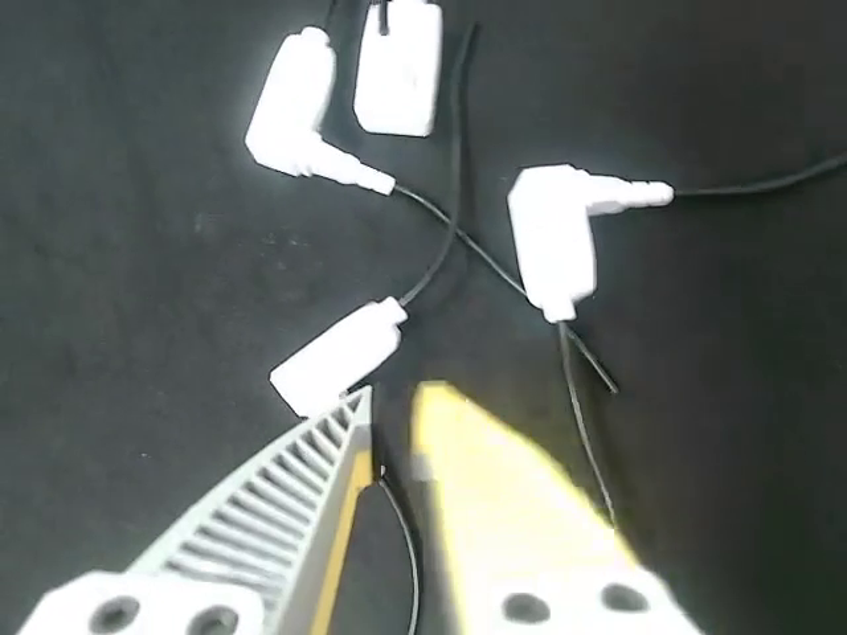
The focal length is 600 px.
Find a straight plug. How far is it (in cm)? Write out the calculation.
Position in the image: (336, 356)
Opposite edges: (285, 401), (405, 311)
Size in pixels = √((405 − 285)² + (401 − 311)²) = 150 px
Actual size ≈ 5.7 cm
Distance from the camera = focal length × actual size ÷ size in pixels = 600 × 5.7 ÷ 150 = 22.8 cm
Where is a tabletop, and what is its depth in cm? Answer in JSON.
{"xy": [133, 263], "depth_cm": 26.5}
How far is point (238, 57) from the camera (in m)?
0.264
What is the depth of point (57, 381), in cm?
26.7
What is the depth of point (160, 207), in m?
0.265
